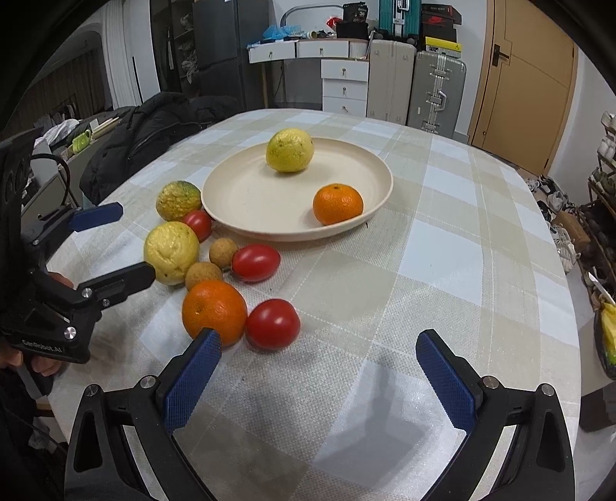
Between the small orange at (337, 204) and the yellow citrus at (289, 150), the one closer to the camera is the small orange.
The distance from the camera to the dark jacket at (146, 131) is 532 millimetres.
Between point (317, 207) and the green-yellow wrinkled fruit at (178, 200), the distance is 143 millimetres.
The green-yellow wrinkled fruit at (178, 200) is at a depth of 203 millimetres.
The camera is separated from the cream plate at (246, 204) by 245 millimetres.
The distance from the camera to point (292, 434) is 115 millimetres.
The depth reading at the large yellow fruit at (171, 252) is 153 millimetres.
